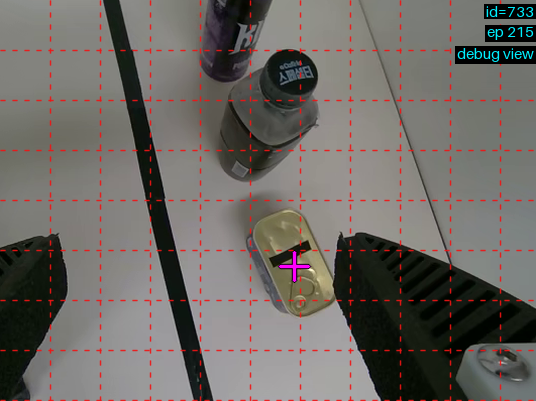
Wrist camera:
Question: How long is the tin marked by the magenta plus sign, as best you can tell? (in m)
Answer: Approximately 0.100 m.

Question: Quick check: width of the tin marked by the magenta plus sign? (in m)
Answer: Approximately 0.062 m.

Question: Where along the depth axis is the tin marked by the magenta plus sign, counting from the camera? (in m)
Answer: Approximately 0.377 m.

